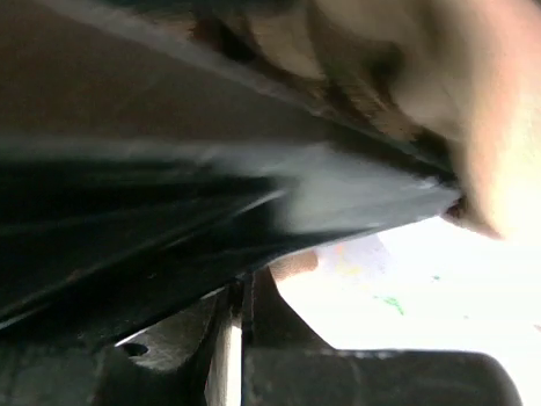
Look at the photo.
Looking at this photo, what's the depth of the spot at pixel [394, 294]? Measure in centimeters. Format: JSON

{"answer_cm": 13.6}

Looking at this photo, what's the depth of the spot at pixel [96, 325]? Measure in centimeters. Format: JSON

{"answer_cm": 6.7}

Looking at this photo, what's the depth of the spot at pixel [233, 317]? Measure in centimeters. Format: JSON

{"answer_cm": 9.4}

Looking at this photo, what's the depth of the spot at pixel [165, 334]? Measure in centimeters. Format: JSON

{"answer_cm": 8.1}

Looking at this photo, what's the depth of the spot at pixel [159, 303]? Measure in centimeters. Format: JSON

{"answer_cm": 7.4}

